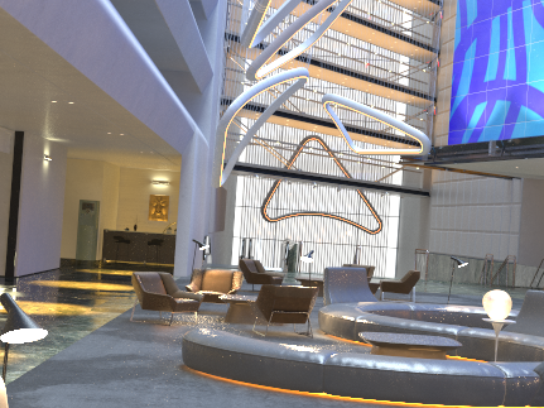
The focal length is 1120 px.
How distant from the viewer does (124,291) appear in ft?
79.4

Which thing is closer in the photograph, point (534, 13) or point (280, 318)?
point (280, 318)

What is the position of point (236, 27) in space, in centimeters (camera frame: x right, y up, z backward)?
(-141, 708, -4495)

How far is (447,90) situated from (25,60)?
4627 centimetres

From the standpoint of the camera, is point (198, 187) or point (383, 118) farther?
point (383, 118)

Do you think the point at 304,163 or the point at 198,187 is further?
the point at 304,163

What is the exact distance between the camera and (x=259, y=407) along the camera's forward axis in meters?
10.00

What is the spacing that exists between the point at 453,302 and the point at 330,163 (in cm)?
2421

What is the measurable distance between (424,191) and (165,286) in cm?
4309

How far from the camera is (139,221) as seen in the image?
43257 mm

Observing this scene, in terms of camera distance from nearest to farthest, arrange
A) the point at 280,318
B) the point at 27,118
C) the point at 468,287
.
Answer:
the point at 280,318 → the point at 27,118 → the point at 468,287

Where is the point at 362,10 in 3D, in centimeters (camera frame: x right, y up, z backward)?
(435, 922, -5344)

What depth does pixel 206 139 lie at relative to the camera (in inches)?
1535

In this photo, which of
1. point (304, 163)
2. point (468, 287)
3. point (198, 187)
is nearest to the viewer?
point (198, 187)

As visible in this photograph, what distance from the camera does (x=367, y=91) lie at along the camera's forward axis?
58.0 metres

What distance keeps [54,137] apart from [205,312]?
32.3 feet

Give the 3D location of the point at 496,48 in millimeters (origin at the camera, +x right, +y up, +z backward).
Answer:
(7750, 5351, -38458)

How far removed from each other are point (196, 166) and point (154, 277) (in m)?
15.3

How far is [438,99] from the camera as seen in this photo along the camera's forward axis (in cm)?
6001

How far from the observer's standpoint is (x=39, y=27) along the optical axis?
11.8 m

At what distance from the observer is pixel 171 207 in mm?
43294

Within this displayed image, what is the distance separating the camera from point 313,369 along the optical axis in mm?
10789

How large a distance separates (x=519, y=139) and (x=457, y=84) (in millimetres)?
8255
